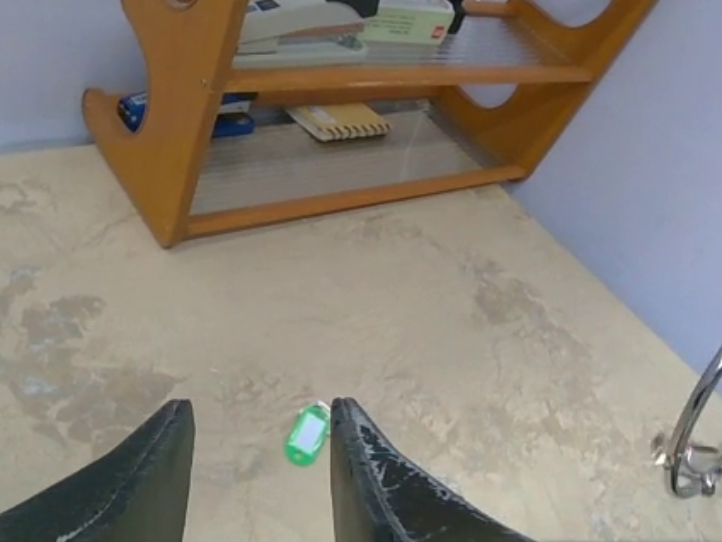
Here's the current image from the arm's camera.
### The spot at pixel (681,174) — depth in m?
0.708m.

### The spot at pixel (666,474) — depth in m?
0.562m.

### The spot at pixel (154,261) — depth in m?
0.523m.

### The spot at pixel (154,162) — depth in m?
0.518m.

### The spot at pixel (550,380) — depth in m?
0.593m.

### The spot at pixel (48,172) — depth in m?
0.550m.

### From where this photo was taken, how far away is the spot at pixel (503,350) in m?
0.600m.

